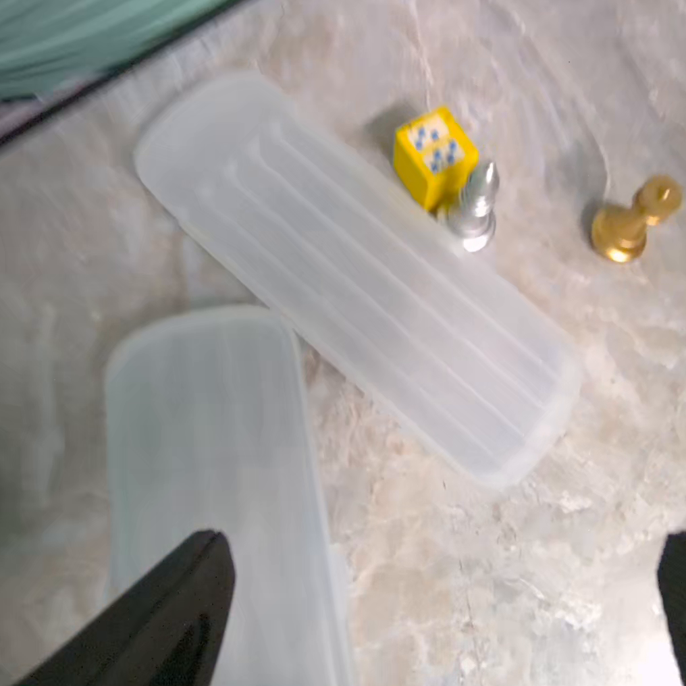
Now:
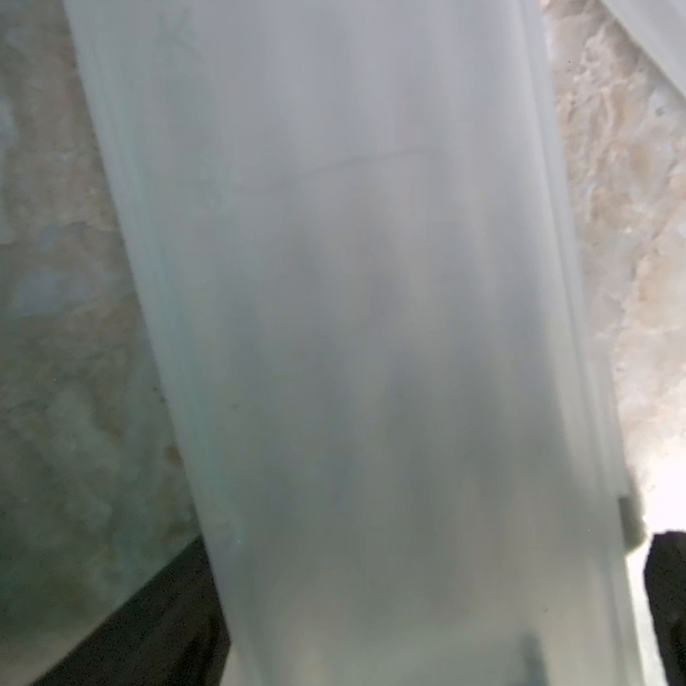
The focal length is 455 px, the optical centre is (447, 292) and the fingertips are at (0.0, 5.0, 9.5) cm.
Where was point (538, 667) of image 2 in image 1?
out of view
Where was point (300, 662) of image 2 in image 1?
out of view
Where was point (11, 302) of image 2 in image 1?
[41, 540]
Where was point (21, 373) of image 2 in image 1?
[37, 582]
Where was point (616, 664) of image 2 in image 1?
out of view
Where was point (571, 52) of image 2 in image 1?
[334, 390]
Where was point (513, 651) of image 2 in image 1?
out of view
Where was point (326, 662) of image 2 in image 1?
out of view
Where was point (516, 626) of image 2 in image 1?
out of view
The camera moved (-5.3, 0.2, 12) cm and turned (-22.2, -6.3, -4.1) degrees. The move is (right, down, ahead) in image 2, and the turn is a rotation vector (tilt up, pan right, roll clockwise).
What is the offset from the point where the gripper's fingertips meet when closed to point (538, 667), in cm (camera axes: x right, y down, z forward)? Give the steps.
Match in image 1: out of view, so can't triangulate
Depth ≈ 9.9 cm
Right of the camera ≈ 2.0 cm
Down from the camera ≈ 7.6 cm
From the fingertips = (right, down, depth) - fingertips = (2.0, 7.6, 9.9) - (0.0, 5.0, 9.5) = (2.0, 2.6, 0.4) cm
Would the fingertips close on that exact spot? no
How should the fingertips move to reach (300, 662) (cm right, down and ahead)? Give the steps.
Match in image 1: out of view, so can't triangulate
Depth ≈ 9.3 cm
Right of the camera ≈ -3.0 cm
Down from the camera ≈ 7.1 cm
From the fingertips = (right, down, depth) - fingertips = (-3.0, 7.1, 9.3) - (0.0, 5.0, 9.5) = (-3.0, 2.1, -0.2) cm
Would the fingertips close on that exact spot? maybe
